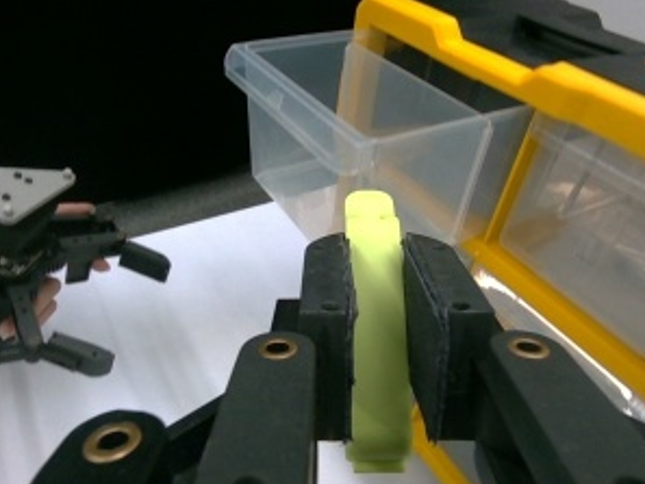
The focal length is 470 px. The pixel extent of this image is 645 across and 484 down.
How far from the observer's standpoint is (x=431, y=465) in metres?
0.365

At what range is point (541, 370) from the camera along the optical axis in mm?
61

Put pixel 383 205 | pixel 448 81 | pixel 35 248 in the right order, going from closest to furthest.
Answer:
pixel 383 205 < pixel 448 81 < pixel 35 248

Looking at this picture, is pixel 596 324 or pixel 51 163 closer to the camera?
pixel 596 324

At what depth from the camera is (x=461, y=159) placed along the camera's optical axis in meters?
0.214

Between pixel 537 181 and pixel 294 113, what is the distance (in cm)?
12.3

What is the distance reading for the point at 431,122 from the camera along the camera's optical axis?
0.795ft

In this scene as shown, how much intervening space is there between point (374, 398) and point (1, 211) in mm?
286

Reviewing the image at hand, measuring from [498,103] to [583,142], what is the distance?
5.9 centimetres

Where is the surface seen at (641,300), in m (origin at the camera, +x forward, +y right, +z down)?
(0.202, 0.141, 0.026)

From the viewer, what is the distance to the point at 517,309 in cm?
26.0

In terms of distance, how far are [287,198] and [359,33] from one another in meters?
0.112

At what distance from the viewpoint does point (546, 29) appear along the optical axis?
260 millimetres

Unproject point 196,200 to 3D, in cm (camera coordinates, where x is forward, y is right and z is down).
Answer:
(153.0, -40.3, -13.2)

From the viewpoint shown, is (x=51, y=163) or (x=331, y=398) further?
(x=51, y=163)

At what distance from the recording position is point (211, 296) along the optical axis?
1.647ft

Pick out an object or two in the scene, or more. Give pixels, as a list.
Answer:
- drawer (355,126)

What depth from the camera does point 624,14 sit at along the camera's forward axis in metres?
1.220
